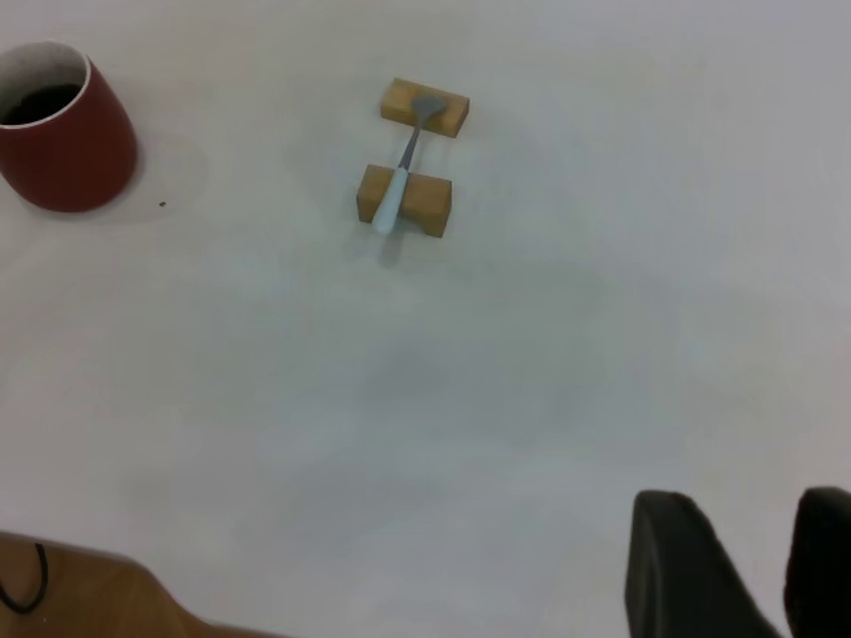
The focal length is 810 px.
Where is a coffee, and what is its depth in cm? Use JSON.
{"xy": [48, 100], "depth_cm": 56.4}
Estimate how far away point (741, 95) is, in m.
0.631
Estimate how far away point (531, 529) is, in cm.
46.3
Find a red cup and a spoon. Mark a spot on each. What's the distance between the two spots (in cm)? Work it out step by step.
Red cup: pixel (67, 160), depth: about 53.1 cm
Spoon: pixel (427, 105), depth: about 60.7 cm
Offset across the image: about 24.2 cm
Depth offset = 60.7 - 53.1 = 7.6 cm
Total distance = sqrt(offset across the image^2 + depth offset^2) = sqrt(24.2^2 + 7.6^2) = 25.4 cm
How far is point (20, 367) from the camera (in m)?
0.516
